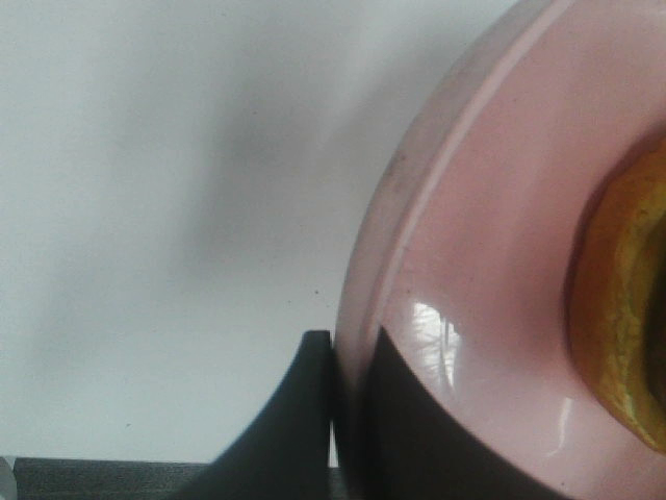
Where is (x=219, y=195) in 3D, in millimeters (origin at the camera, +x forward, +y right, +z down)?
(191, -42, -13)

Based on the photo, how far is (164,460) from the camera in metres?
0.20

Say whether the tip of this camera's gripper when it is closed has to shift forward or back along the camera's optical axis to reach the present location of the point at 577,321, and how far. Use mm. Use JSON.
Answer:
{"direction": "forward", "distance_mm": 22}

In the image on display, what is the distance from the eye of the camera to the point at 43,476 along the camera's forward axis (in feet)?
0.60

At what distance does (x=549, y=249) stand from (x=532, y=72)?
47 mm

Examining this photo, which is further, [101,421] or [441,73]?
[441,73]

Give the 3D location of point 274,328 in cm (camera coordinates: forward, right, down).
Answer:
(21.3, -2.4, 4.0)

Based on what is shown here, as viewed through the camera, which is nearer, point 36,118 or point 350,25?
point 36,118

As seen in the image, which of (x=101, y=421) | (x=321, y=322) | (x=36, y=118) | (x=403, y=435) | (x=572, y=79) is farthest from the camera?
(x=321, y=322)

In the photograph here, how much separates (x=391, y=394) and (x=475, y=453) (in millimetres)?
18

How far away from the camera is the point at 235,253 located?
199 mm

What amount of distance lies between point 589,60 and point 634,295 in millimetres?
59

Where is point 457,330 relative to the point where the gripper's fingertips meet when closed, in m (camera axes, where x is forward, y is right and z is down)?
(0.009, 0.031, -0.006)

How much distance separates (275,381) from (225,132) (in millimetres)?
104

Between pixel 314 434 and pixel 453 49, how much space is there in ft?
0.63

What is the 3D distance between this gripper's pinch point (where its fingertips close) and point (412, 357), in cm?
1.9

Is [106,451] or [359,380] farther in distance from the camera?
[106,451]

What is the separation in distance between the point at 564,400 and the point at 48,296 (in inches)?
6.36

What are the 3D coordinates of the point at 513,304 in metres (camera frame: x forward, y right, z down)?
(0.136, 0.047, 0.019)

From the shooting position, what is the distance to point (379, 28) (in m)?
0.21

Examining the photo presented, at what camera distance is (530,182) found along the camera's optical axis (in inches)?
5.07

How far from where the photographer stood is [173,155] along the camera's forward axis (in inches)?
7.11

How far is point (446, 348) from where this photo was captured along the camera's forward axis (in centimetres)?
12.8

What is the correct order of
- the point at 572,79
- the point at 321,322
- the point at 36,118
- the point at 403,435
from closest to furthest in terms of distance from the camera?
1. the point at 403,435
2. the point at 572,79
3. the point at 36,118
4. the point at 321,322

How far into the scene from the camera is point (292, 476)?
0.06 meters

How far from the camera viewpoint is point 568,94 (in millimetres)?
123

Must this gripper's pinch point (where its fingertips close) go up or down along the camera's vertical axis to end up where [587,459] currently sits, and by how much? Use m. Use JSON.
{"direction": "down", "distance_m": 0.034}
